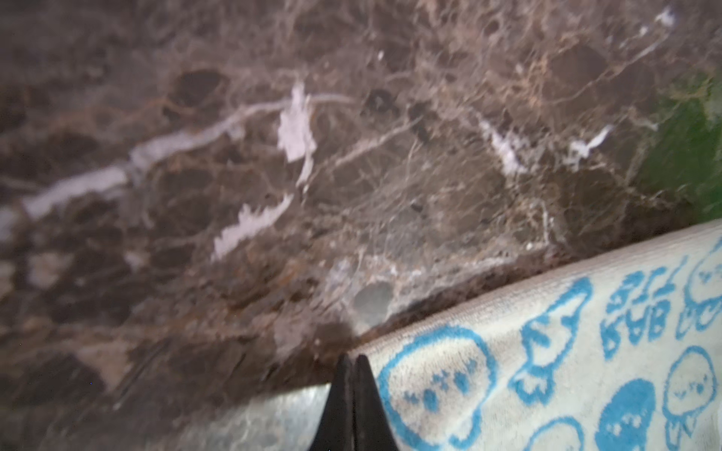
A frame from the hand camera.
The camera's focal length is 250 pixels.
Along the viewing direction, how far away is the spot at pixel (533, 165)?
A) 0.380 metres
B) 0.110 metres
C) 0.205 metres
B
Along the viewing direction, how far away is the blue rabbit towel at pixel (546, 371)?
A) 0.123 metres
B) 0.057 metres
A
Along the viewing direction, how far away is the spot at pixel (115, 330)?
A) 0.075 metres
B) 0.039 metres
A
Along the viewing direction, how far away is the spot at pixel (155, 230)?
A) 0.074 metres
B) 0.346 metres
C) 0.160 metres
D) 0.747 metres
A
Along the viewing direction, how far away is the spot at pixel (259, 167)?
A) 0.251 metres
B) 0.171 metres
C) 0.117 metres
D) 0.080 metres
D
